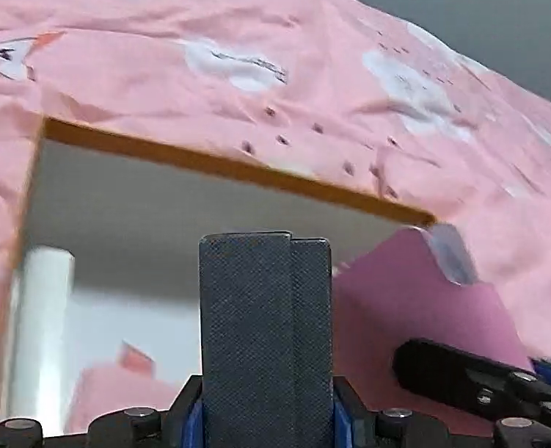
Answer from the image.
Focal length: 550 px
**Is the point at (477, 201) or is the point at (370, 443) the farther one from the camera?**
the point at (477, 201)

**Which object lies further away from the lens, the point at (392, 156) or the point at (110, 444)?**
the point at (392, 156)

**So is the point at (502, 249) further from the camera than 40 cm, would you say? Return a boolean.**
true

